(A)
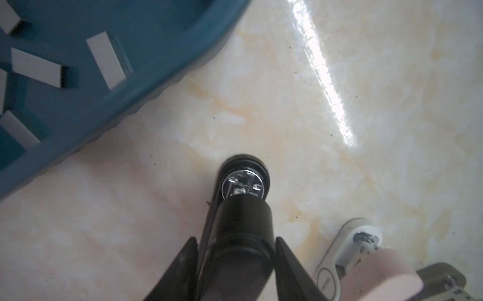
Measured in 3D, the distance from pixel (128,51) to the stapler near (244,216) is eleven centimetres.
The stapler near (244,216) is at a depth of seven centimetres.
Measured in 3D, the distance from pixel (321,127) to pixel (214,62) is eight centimetres.
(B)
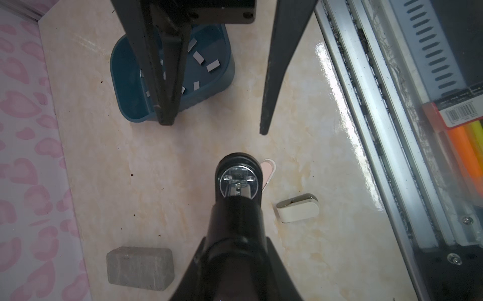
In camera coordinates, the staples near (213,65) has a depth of thirty-three centimetres.
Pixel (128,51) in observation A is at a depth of ten centimetres.
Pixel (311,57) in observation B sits twenty-eight centimetres from the camera.
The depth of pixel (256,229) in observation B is seven centimetres.
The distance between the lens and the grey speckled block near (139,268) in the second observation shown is thirty-six centimetres.
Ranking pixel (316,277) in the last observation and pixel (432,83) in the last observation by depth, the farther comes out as pixel (316,277) in the last observation.
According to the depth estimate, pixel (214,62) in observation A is ten centimetres from the camera.
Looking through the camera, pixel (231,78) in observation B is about thirty-one centimetres away.
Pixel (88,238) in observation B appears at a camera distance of forty-six centimetres.
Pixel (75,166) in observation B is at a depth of forty-seven centimetres.
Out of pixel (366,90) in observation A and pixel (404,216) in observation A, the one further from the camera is pixel (404,216) in observation A.
